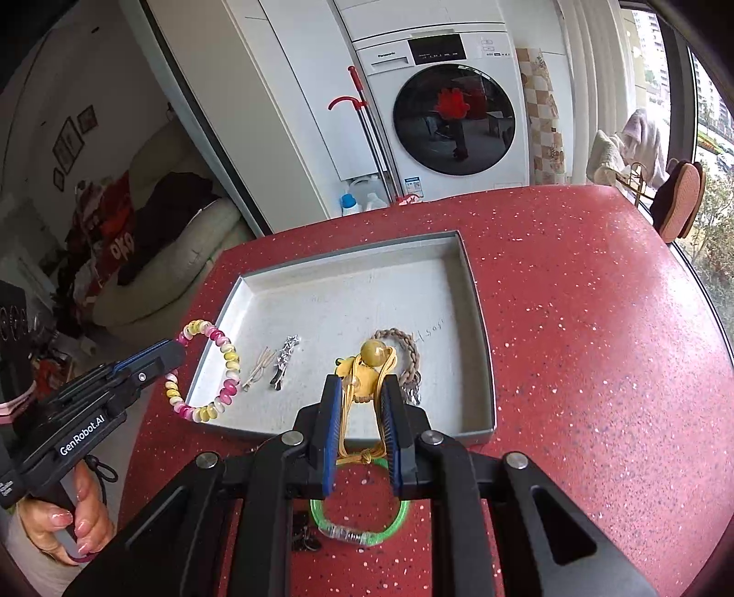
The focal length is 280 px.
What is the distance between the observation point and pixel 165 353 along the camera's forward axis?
152 millimetres

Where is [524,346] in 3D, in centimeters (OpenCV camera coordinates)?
(14.3, 2.9, 21.4)

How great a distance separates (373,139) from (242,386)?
910 mm

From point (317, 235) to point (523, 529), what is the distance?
44.5cm

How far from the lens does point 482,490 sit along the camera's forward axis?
0.06m

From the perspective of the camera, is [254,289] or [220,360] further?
[254,289]

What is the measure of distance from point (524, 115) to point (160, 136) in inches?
69.47

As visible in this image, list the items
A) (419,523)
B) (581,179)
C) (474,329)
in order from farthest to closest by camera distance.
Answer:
1. (581,179)
2. (474,329)
3. (419,523)

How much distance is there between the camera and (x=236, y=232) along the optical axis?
106.1cm

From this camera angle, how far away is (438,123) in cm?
89.5

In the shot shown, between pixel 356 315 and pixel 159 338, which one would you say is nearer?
pixel 356 315

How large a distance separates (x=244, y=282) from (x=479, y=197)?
363 mm

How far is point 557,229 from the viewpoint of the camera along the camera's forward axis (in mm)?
281

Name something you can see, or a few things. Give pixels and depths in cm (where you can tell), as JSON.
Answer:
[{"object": "gold bead", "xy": [374, 356], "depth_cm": 12.8}, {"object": "green bangle", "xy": [360, 528]}, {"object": "pale hairpin", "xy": [257, 370], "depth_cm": 28.9}, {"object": "braided brown bracelet", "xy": [408, 349]}, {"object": "silver clip", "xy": [285, 356], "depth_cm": 28.4}, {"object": "dark clip", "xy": [305, 542], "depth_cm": 15.7}]

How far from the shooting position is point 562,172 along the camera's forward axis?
91.4 cm

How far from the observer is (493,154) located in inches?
37.13

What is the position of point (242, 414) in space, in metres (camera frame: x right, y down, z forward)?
(-0.120, 0.104, 0.261)

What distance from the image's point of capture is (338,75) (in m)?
0.80
